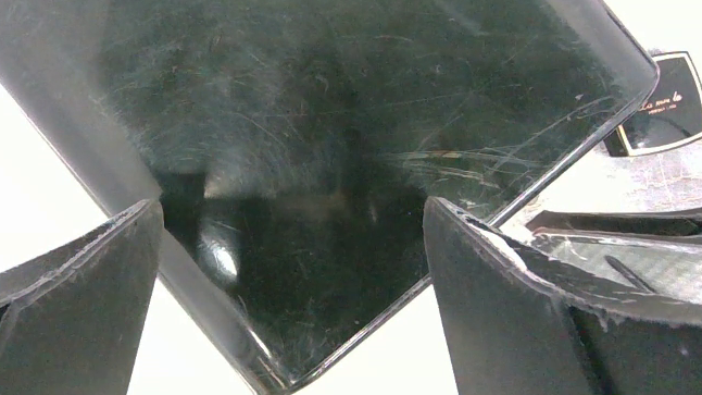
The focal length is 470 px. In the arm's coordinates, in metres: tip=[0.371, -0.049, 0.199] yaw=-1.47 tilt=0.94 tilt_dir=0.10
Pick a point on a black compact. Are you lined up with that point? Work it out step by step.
Black compact: pixel (668, 123)
Spot straight below the gripper: (291, 210)
Offset right in the picture: about 0.259 m
Offset up in the picture: about 0.048 m
Picture right, in the arm's axes = (cos(yaw), sin(yaw)) = (cos(-1.47), sin(-1.47)) = (0.101, -0.995)
Picture up, in the arm's axes = (-sin(yaw), cos(yaw)) = (0.995, 0.101)
Move = offset right * picture right + offset up * picture up = 0.259 * (0.101, -0.995) + 0.048 * (0.995, 0.101) = (0.074, -0.253) m
New position = tip + move = (0.371, -0.049) + (0.074, -0.253) = (0.445, -0.302) m
Distance to move = sqrt(0.074^2 + (-0.253)^2) = 0.264 m
Lined up (within 0.02 m)? 0.264 >= 0.02, so no
